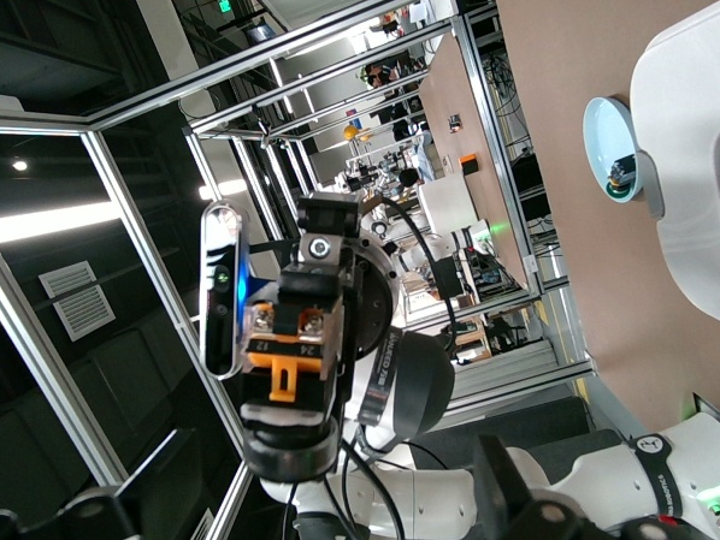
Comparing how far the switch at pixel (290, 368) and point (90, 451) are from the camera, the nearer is the switch at pixel (290, 368).
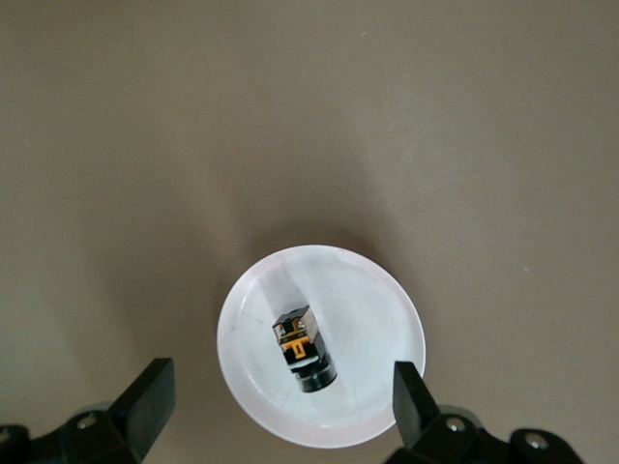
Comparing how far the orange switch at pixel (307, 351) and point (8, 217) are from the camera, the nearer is the orange switch at pixel (307, 351).
